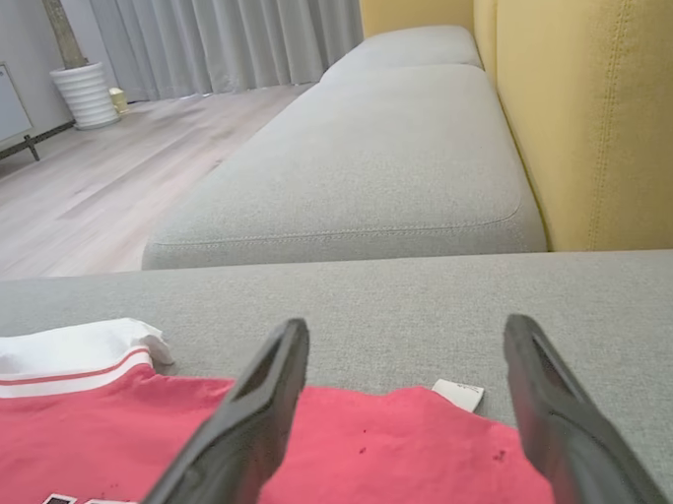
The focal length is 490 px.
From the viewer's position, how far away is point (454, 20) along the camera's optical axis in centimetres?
258.3

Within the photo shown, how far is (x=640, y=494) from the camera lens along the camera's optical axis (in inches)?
2.26

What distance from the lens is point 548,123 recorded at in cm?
61.9

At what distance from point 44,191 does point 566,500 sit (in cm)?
258.8

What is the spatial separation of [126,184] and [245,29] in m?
2.091

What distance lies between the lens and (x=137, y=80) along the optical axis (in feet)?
13.557

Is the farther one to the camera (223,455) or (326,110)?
(326,110)

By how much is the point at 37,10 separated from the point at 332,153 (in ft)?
11.276

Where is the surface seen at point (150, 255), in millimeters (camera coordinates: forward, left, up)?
(706, 255, -6)

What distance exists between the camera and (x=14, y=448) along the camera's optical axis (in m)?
0.307

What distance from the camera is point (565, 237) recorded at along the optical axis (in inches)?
22.51

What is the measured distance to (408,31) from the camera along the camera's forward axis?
2485mm

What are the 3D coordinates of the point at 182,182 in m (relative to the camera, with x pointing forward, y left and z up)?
(2.080, 0.615, 0.276)

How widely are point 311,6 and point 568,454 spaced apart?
3.966 m

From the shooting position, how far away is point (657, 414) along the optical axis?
0.780ft

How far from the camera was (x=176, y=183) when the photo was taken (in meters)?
2.093

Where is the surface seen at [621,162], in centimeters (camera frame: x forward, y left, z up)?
(47.1, -29.0, 9.3)

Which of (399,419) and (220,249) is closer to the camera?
(399,419)

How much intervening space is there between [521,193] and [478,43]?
60.84 inches

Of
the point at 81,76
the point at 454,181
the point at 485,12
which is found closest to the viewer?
the point at 454,181

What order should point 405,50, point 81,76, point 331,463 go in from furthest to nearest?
point 81,76, point 405,50, point 331,463

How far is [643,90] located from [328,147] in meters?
0.491
